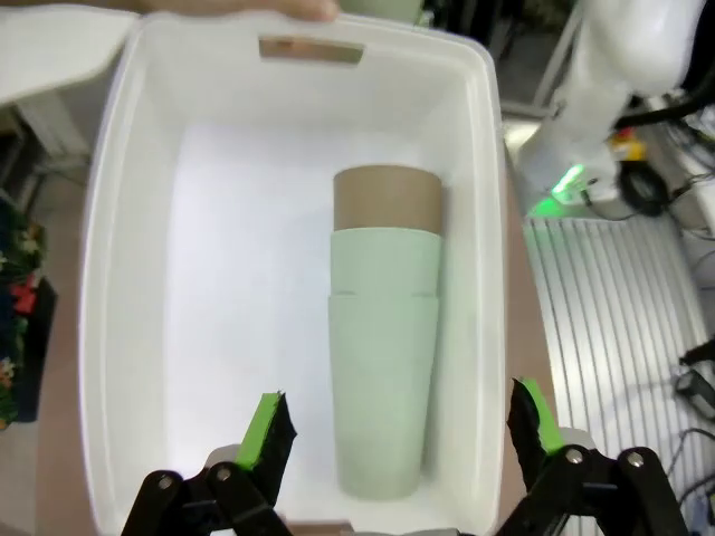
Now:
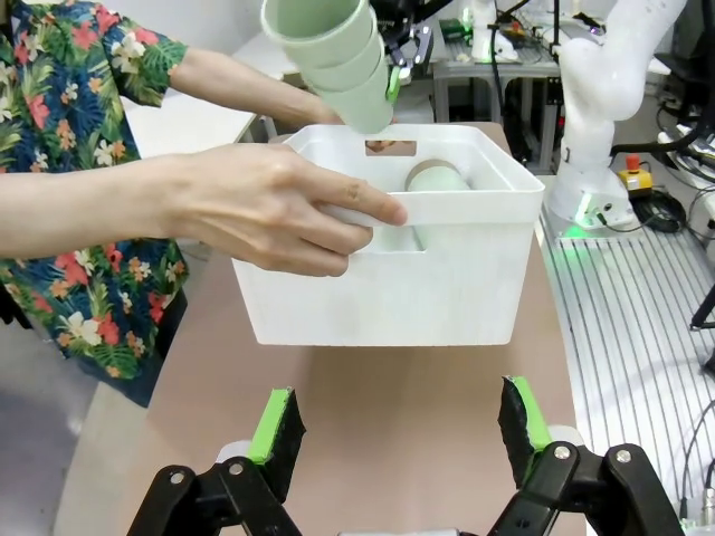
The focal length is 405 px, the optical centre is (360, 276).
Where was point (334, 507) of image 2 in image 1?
out of view
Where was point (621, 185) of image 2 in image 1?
[612, 158]
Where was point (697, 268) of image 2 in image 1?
[677, 266]
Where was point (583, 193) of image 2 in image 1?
[571, 165]
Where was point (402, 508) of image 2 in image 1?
out of view
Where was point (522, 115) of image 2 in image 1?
[463, 27]
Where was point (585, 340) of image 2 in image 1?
[559, 357]
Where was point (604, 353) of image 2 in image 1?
[579, 374]
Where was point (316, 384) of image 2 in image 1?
hidden
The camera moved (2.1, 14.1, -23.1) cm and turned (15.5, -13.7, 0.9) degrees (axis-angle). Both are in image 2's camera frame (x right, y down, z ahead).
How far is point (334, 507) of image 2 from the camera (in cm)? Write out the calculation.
Same point in image 1: out of view, so can't triangulate
Depth ≈ 41.8 cm
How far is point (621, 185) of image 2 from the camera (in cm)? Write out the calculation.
Same point in image 1: (612, 158)
Lens distortion: too large to triangulate
Depth ≈ 80.1 cm
